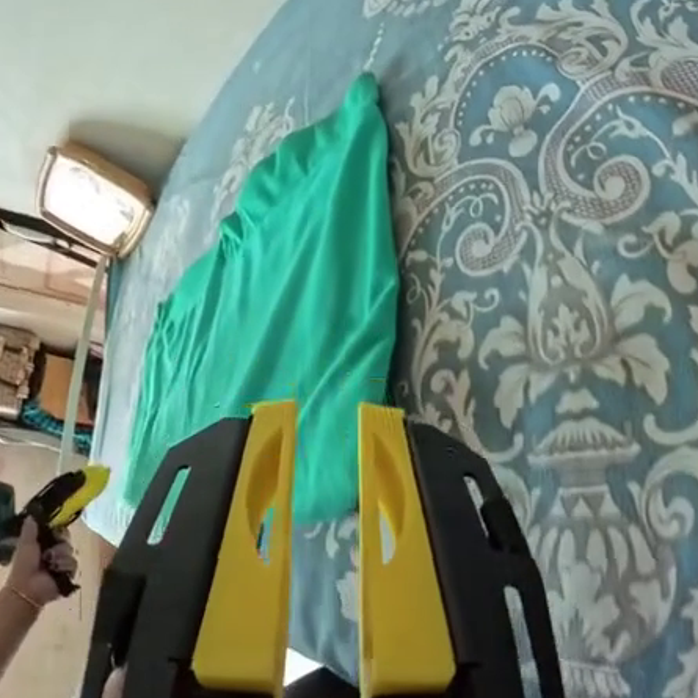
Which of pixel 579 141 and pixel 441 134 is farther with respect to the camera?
pixel 441 134

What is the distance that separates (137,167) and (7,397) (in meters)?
2.012

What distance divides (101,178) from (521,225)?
1330 mm

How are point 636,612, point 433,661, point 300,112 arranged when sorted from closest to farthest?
point 433,661, point 636,612, point 300,112

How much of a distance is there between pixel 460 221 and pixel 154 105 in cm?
112.0

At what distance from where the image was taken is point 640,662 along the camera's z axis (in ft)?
0.382

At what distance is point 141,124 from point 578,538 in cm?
135.7

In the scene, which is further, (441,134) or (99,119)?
(99,119)

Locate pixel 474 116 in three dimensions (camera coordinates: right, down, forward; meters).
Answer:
(0.089, -0.166, 0.287)

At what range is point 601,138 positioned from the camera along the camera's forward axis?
0.203m

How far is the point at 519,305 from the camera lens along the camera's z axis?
0.729ft

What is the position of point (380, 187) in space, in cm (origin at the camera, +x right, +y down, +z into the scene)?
(2.4, -12.3, 32.4)

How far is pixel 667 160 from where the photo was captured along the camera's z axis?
0.557 feet

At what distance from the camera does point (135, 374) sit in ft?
3.190

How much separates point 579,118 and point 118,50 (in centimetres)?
110.6

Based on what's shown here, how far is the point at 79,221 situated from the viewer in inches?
53.39

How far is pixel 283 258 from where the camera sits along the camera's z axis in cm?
42.9

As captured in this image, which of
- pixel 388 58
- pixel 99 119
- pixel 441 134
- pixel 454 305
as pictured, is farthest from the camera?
pixel 99 119

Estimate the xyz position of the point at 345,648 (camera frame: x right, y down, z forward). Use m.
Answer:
(0.000, 0.183, 0.229)

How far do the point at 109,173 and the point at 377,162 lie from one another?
3.882ft

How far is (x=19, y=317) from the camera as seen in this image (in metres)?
2.306

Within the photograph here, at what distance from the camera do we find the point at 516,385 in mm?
209

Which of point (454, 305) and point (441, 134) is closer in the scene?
point (454, 305)
